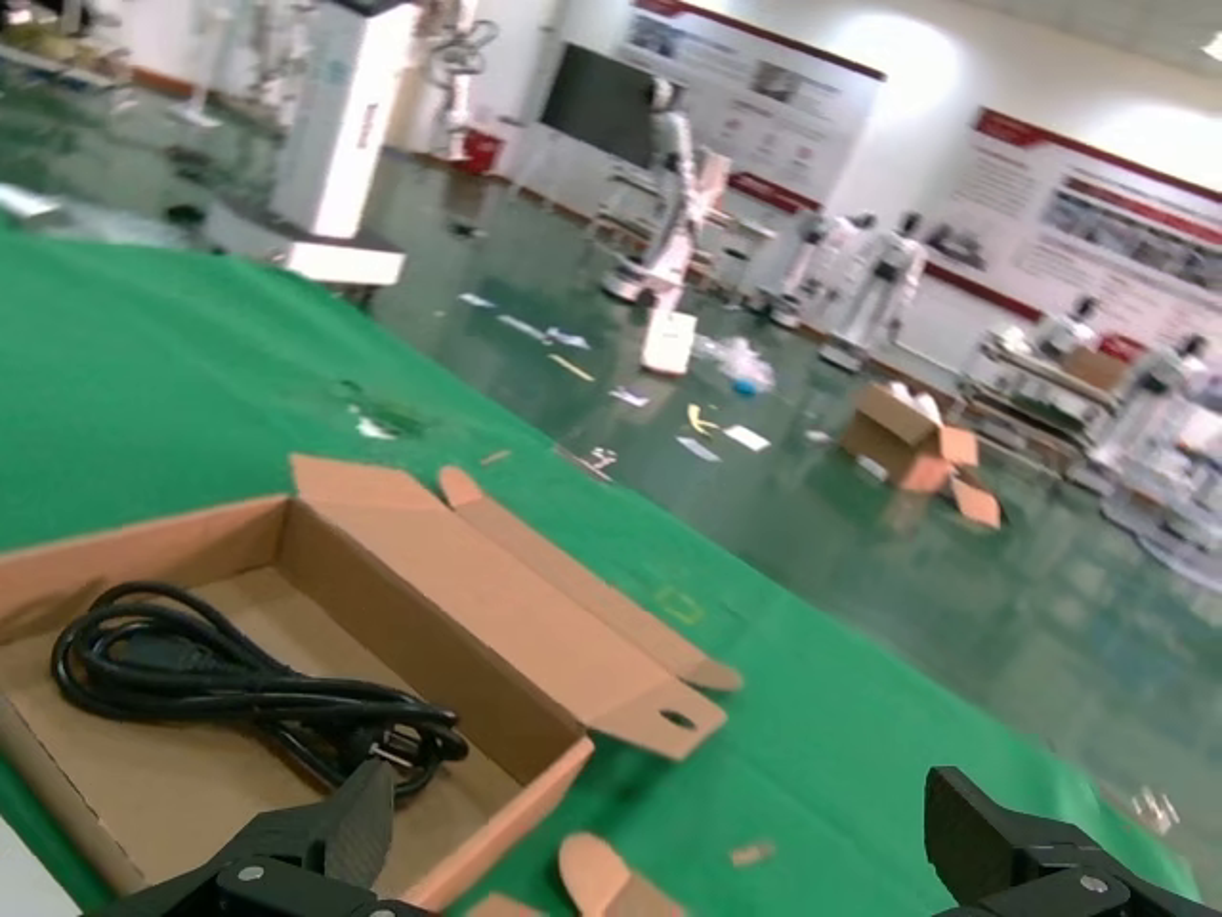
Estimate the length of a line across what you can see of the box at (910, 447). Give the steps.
Real size ≈ 62.3 cm
Opposite edges: (854, 418), (952, 469)
Apparent size = √((952 − 854)² + (469 − 418)²) = 110 px
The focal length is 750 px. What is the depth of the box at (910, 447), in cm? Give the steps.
Depth = focal length × real size / apparent size = 750 × 62.3 / 110 = 424.8 cm
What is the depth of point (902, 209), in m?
5.765
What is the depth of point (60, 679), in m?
0.336
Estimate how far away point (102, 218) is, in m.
3.012
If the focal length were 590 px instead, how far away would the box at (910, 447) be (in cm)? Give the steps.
Depth = focal length × real size / apparent size = 590 × 62.3 / 110 = 334.2 cm
